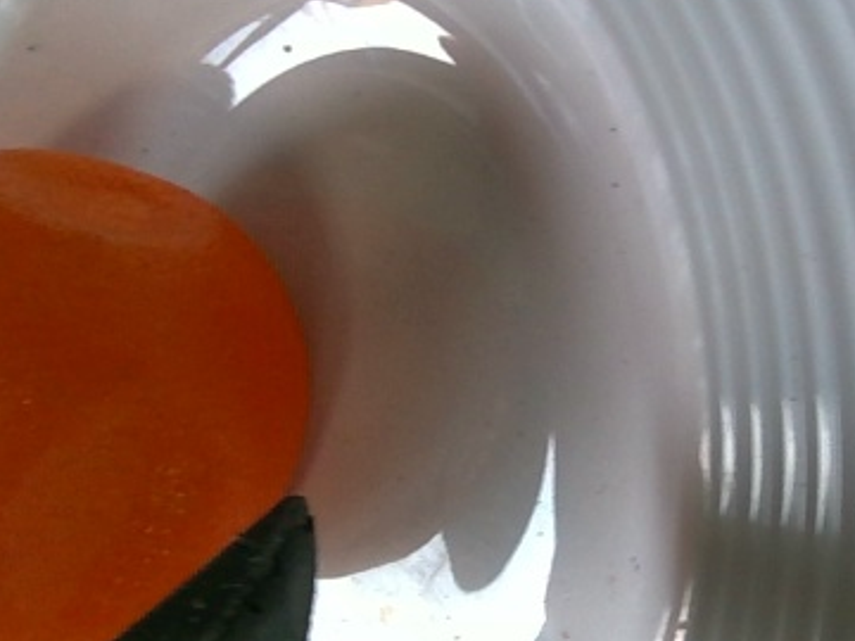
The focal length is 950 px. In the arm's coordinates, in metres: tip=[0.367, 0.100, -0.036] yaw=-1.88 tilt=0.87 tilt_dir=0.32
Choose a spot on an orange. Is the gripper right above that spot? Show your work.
Orange: at (65, 352)
Going straight down, the gripper lands at: (650, 528)
Offset right in the image ≈ -0.063 m
Offset up in the image ≈ 0.019 m
Image right, in the arm's axes = (cos(yaw), sin(yaw)) = (cos(-1.88), sin(-1.88)) = (-0.304, -0.953)
Image up, in the arm's axes = (-sin(yaw), cos(yaw)) = (0.953, -0.304)
Move = offset right × image right + offset up × image up = -0.063 × (-0.304, -0.953) + 0.019 × (0.953, -0.304) = (0.037, 0.054) m
Target = tip + move = (0.367, 0.100) + (0.037, 0.054) = (0.404, 0.154) m
Distance to move = √(0.037² + 0.054²) = 0.065 m
Lined up (within 0.02 m)? 0.065 ≥ 0.02, so no
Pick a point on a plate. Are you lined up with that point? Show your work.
Plate: at (552, 46)
Going straight down, the gripper lands at: (650, 528)
Offset right in the image ≈ -0.007 m
Offset up in the image ≈ 0.052 m
Image right, in the arm's axes = (cos(yaw), sin(yaw)) = (cos(-1.88), sin(-1.88)) = (-0.304, -0.953)
Image up, in the arm's axes = (-sin(yaw), cos(yaw)) = (0.953, -0.304)
Move = offset right × image right + offset up × image up = -0.007 × (-0.304, -0.953) + 0.052 × (0.953, -0.304) = (0.052, -0.009) m
Target = tip + move = (0.367, 0.100) + (0.052, -0.009) = (0.419, 0.091) m
Distance to move = √(0.052² + (-0.009)²) = 0.053 m
Lined up (within 0.02 m)? 0.053 ≥ 0.02, so no
